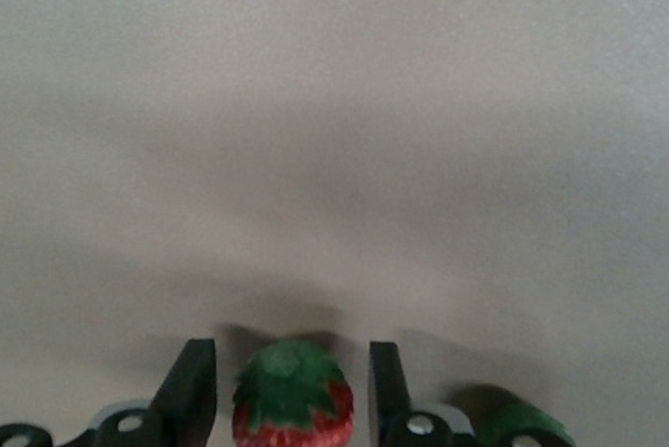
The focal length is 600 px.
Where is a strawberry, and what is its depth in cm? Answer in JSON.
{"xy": [291, 422], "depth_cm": 14.5}
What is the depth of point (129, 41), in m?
0.150
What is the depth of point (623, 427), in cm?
17.6
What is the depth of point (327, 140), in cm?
15.6
